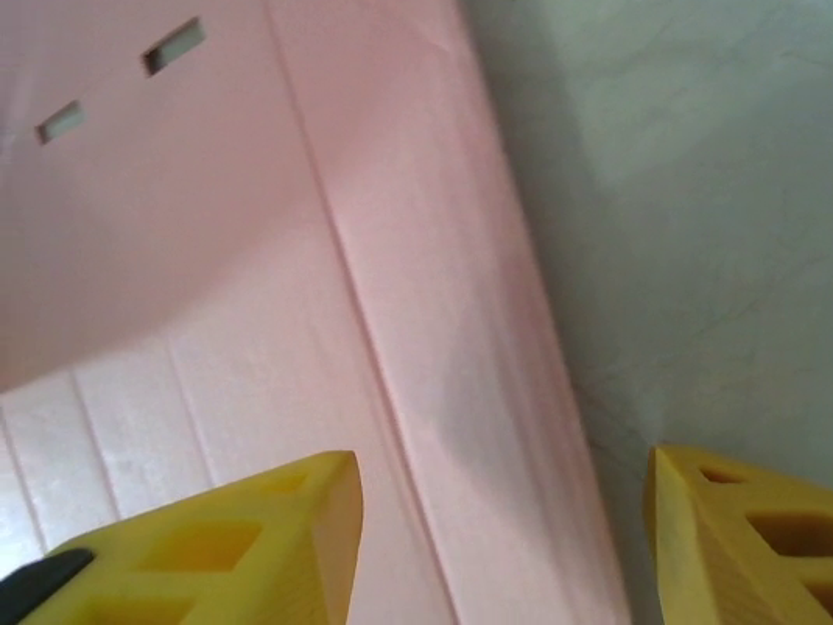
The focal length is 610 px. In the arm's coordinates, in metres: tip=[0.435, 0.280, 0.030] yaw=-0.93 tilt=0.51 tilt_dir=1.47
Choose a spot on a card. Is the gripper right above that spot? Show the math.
Card: at (453, 346)
Going straight down, the gripper lands at: (532, 444)
Gap right in the image ≈ -0.014 m
Gap up in the image ≈ 0.016 m
Image right, in the arm's axes = (cos(yaw), sin(yaw)) = (cos(-0.93), sin(-0.93)) = (0.598, -0.802)
Image up, in the arm's axes = (-sin(yaw), cos(yaw)) = (0.802, 0.598)
Move = gap right × image right + gap up × image up = -0.014 × (0.598, -0.802) + 0.016 × (0.802, 0.598) = (0.004, 0.021) m
Goal = tip + move = (0.435, 0.280) + (0.004, 0.021) = (0.439, 0.301) m
Distance to move = √(0.004² + 0.021²) = 0.021 m
Lined up (within 0.02 m)? 0.021 ≥ 0.02, so no
